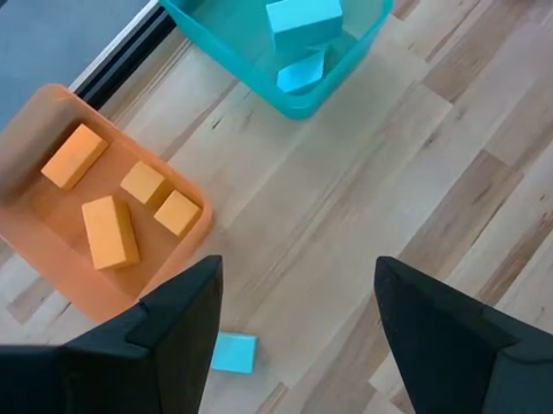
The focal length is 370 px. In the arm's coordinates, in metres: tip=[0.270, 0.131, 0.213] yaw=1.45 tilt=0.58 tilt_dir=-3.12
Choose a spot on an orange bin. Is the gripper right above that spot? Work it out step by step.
Orange bin: at (27, 150)
Where the gripper would land: (307, 288)
Offset right in the image ≈ -0.250 m
Offset up in the image ≈ 0.122 m
Image right, in the arm's axes = (cos(yaw), sin(yaw)) = (cos(1.45), sin(1.45)) = (0.121, 0.993)
Image up, in the arm's axes = (-sin(yaw), cos(yaw)) = (-0.993, 0.121)
Move = offset right × image right + offset up × image up = -0.250 × (0.121, 0.993) + 0.122 × (-0.993, 0.121) = (-0.151, -0.233) m
New position = tip + move = (0.270, 0.131) + (-0.151, -0.233) = (0.119, -0.102) m
Distance to move = √((-0.151)² + (-0.233)²) = 0.278 m
Lined up (within 0.02 m)? 0.278 ≥ 0.02, so no
